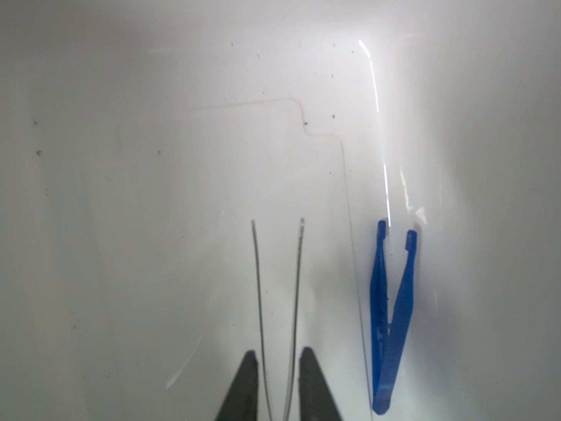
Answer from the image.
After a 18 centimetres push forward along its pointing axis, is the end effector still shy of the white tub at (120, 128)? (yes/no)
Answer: No
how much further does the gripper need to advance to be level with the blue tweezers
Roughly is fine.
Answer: The along-axis distance from the fingertips to the blue tweezers works out to 4 centimetres.
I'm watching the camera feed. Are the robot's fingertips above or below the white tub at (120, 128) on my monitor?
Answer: In the photo, the robot's fingertips are below the white tub at (120, 128).
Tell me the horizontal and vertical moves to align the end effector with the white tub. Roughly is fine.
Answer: For the TCP to aim directly at the white tub, the required in-plane correction is 8 centimetres to the left and 7 centimetres up.
